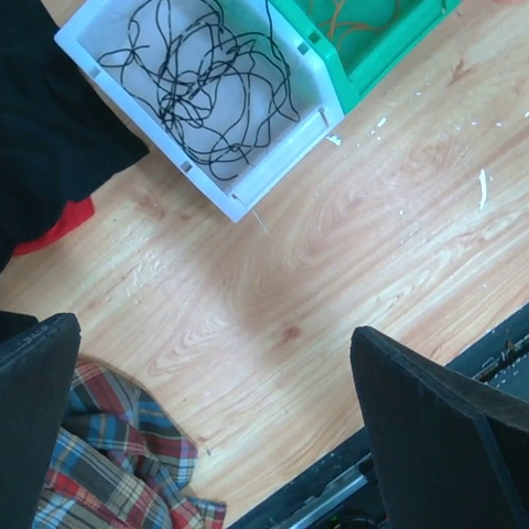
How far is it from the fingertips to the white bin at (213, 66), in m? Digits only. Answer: 0.303
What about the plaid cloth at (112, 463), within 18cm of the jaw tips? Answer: no
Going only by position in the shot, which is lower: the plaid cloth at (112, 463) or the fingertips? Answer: the plaid cloth at (112, 463)
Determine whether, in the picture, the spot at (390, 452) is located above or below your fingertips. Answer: below
